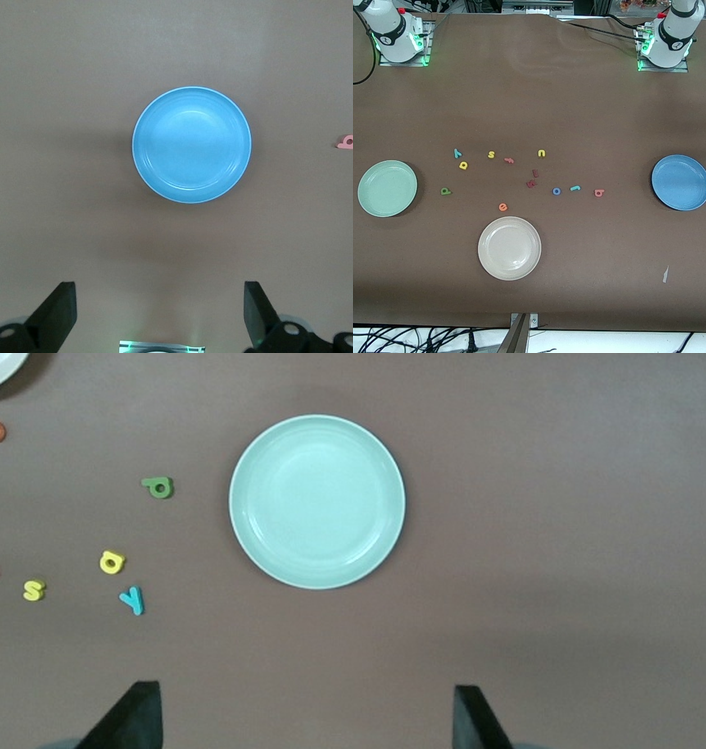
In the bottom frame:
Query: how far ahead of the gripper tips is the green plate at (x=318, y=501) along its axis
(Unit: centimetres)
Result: 42.7 cm
